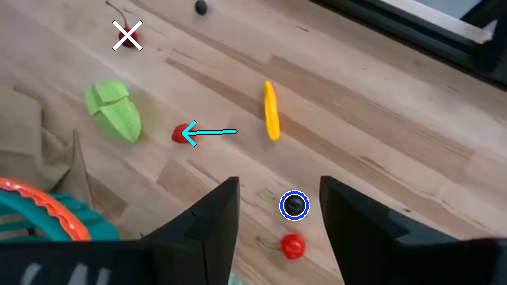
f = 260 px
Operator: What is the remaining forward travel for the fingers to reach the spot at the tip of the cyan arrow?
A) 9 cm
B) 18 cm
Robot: B
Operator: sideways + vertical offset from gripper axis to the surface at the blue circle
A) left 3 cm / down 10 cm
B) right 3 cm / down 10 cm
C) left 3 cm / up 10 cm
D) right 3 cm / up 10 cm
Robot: B
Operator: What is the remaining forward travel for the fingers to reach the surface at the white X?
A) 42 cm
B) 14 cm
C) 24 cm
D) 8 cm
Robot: C
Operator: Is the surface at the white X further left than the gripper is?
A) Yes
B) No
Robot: A
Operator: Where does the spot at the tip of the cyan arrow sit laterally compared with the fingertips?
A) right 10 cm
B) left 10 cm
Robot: B
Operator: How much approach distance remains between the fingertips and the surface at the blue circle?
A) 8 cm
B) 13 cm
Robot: B
